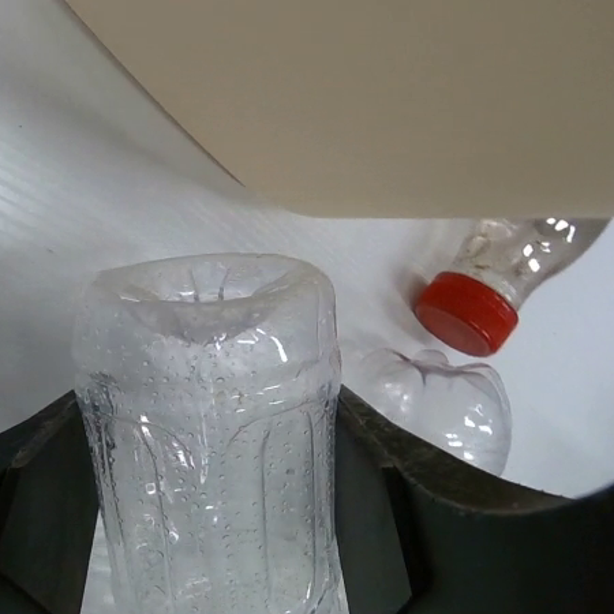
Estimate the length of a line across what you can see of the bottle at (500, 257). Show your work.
Real size ~ 3.6 cm
Edges: (470, 231), (534, 288)
Apparent size = sqrt((534 - 470)**2 + (288 - 231)**2) = 86 px
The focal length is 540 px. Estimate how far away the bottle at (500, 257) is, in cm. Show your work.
Depth = focal length * real size / apparent size = 540 * 3.6 / 86 = 22.6 cm
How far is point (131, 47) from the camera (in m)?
0.149
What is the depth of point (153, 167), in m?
0.180
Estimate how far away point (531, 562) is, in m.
0.049
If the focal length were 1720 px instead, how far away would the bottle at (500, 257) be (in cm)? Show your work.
Depth = focal length * real size / apparent size = 1720 * 3.6 / 86 = 72.0 cm
